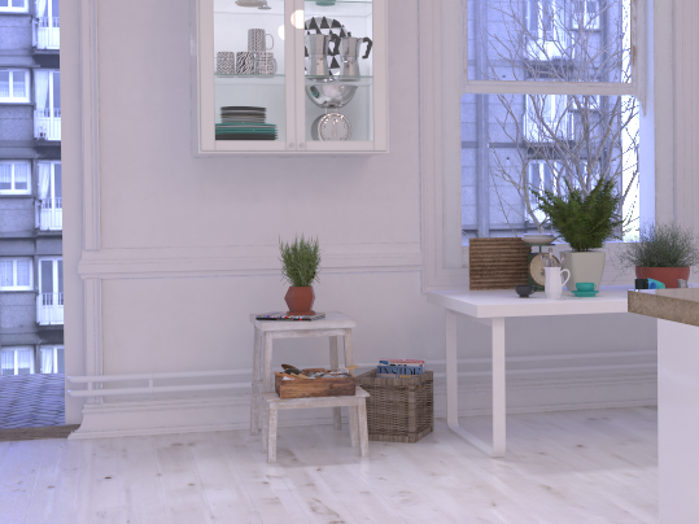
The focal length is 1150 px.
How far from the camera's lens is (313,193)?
5343 mm

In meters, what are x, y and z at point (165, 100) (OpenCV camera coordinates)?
(-0.83, -0.73, 5.19)

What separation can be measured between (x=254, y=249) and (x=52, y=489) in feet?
4.98

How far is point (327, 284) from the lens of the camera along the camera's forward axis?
5377 millimetres

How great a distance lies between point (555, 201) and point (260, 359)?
147cm

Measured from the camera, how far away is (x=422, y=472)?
437 cm

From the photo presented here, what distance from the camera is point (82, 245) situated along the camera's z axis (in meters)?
5.19

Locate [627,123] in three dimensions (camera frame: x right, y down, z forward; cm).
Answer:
(175, -87, 716)

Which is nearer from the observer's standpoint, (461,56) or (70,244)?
(70,244)

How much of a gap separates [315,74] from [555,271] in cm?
132

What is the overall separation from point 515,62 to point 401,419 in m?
1.92

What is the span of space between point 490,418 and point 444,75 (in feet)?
5.39

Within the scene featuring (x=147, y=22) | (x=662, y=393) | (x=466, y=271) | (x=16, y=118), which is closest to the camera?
(x=662, y=393)

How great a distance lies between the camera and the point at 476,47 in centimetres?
562

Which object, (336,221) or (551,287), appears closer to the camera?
(551,287)

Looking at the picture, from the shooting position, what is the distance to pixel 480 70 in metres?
5.63

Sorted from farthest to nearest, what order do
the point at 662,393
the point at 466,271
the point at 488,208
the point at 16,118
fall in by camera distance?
the point at 488,208
the point at 16,118
the point at 466,271
the point at 662,393

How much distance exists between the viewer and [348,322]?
481 centimetres

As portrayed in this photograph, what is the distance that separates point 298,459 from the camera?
4.63 m

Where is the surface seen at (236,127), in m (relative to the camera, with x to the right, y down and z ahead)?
(-0.47, -0.57, 4.86)

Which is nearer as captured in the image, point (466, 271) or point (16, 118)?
point (466, 271)

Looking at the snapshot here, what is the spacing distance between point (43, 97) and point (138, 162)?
3.44 meters

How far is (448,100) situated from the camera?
5.49 metres
